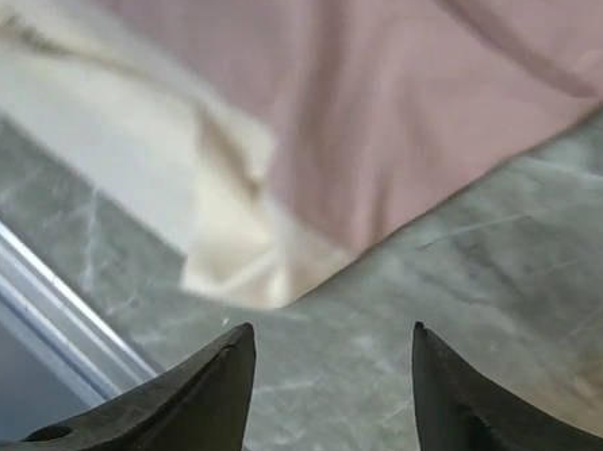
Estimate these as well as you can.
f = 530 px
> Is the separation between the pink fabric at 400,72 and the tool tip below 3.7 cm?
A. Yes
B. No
B
